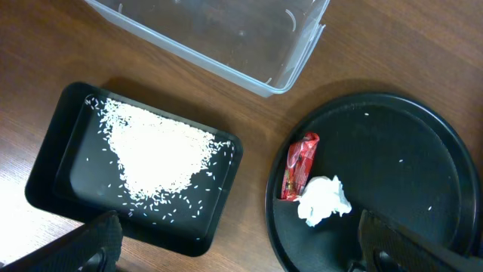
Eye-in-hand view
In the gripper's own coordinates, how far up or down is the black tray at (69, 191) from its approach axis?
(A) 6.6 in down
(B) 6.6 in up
A
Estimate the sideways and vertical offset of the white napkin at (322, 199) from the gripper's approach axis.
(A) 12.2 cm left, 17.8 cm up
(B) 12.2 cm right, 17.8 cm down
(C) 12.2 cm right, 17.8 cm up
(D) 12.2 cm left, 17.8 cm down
B
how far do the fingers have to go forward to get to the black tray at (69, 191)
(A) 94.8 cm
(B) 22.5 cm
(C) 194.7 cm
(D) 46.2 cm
B
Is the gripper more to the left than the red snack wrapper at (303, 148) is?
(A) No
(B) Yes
B
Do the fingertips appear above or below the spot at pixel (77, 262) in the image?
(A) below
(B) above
B
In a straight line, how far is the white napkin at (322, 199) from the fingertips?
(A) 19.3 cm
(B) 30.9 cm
B
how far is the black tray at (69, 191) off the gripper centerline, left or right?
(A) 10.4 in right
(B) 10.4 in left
B
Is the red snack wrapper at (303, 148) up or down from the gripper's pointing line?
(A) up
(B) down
B
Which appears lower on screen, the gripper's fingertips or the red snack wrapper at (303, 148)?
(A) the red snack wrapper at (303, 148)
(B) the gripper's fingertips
B
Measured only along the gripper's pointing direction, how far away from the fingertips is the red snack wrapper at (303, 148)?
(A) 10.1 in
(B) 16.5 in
A
